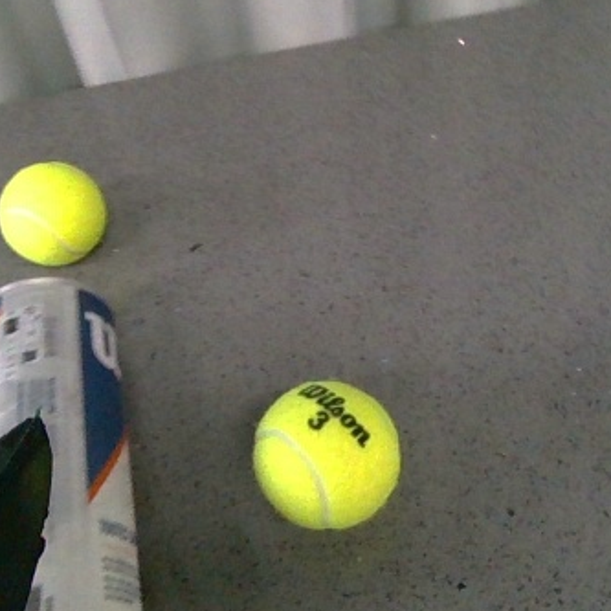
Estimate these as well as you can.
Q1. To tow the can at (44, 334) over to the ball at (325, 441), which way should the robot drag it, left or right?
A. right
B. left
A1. A

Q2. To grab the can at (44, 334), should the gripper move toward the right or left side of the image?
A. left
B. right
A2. A

